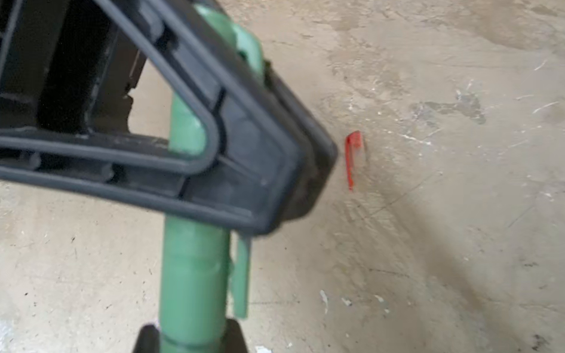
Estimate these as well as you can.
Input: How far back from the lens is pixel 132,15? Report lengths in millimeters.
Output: 62 mm.
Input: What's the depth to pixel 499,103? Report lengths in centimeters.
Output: 38.5 cm.
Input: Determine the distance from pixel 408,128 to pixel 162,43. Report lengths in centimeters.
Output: 32.0 cm.
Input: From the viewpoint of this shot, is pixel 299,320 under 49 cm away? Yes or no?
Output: Yes.
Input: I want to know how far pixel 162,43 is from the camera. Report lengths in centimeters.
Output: 6.3 cm.
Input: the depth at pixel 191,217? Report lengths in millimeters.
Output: 65 mm.
